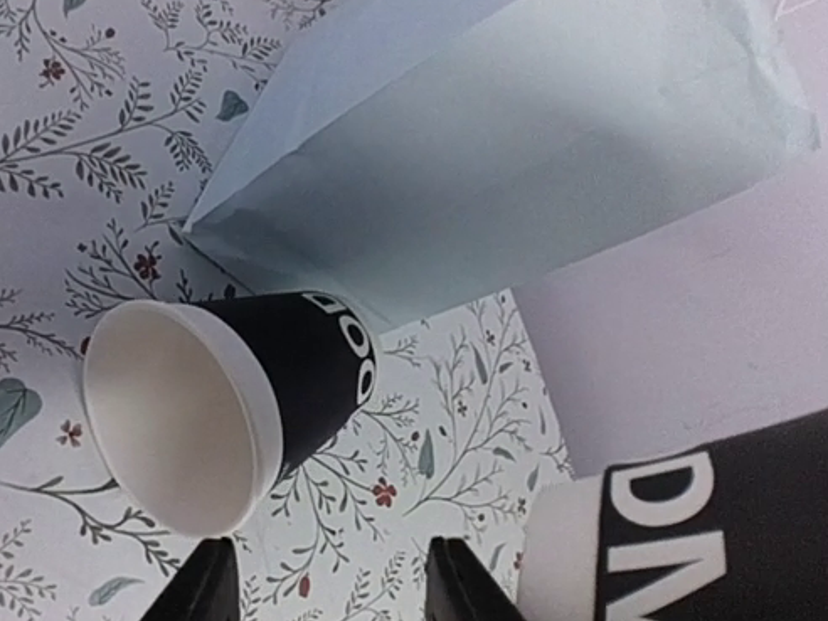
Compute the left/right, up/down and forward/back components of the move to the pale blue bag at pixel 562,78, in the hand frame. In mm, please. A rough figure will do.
78 mm right; 71 mm up; 126 mm forward.

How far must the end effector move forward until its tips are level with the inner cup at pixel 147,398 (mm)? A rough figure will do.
103 mm.

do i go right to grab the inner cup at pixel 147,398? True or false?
False.

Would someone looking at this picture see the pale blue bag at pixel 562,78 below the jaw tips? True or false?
False.

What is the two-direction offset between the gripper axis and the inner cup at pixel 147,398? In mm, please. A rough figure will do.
70 mm left; 44 mm down.

